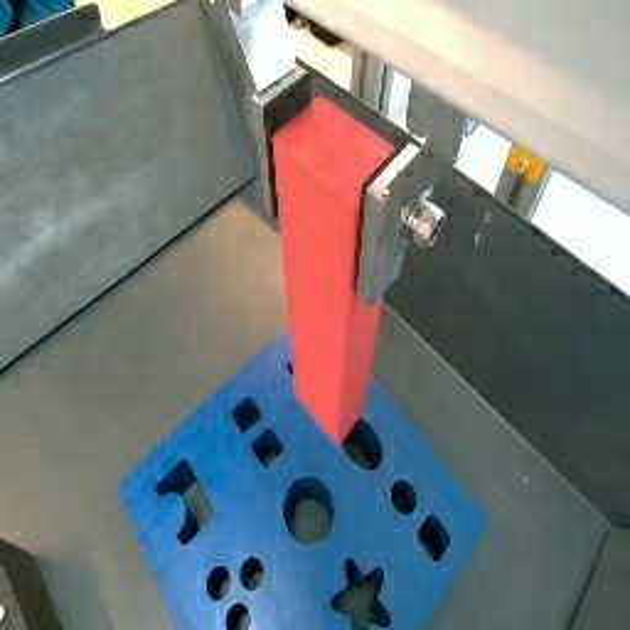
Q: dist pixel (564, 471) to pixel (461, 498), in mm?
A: 139
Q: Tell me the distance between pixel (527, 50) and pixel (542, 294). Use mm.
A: 334
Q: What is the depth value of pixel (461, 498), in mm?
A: 328
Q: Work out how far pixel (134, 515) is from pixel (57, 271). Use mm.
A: 270
